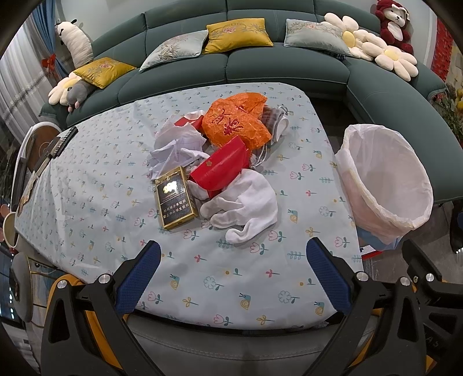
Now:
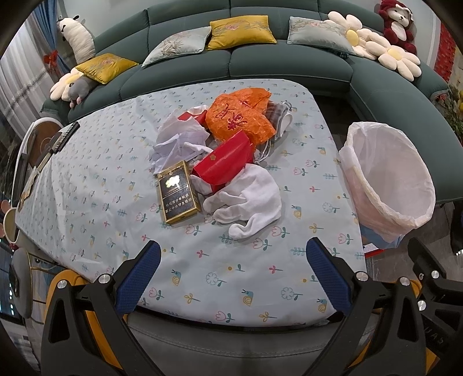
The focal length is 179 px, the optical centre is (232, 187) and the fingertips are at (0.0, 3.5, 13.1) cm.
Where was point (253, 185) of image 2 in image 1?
[249, 190]
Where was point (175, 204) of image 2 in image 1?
[172, 210]
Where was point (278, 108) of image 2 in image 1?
[274, 112]
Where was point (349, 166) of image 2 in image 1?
[345, 170]
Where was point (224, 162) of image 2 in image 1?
[220, 167]
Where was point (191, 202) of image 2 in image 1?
[188, 207]
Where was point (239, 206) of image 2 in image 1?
[235, 211]
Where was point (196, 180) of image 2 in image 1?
[193, 186]
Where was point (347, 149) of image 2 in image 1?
[344, 152]
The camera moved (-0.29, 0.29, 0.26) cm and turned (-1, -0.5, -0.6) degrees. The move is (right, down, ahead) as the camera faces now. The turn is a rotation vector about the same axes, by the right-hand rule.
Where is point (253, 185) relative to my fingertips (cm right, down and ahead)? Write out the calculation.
Match in image 1: (249, 190)
Lens distortion: small
Without the rotation = (249, 190) rotated by (1, 0.5, 0.6) degrees = (251, 187)
Parallax in x = 251 - 253 = -2 px, too small to triangulate
Depth ≈ 24.0 cm
Right of the camera = (x - centre x) × depth / focal length = (253 - 232) × 24.0 / 179 = 2.8 cm
Down from the camera = (y - centre y) × depth / focal length = (185 - 187) × 24.0 / 179 = -0.3 cm
Offset = (right, down, depth) - fingertips = (2.8, -0.3, 24.0) - (0.0, 3.5, 13.1) = (2.8, -3.8, 10.9) cm
Is that point where the fingertips would close? no
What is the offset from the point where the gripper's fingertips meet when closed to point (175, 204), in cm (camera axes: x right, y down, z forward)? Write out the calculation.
Match in image 1: (172, 210)
Lens distortion: small
Without the rotation = (172, 210) rotated by (1, 0.5, 0.6) degrees = (174, 206)
Parallax in y = 206 - 204 = 2 px, too small to triangulate
Depth ≈ 25.3 cm
Right of the camera ≈ -8.4 cm
Down from the camera ≈ 2.5 cm
Offset = (right, down, depth) - fingertips = (-8.4, 2.5, 25.3) - (0.0, 3.5, 13.1) = (-8.4, -1.0, 12.2) cm
Is that point where the fingertips would close? no
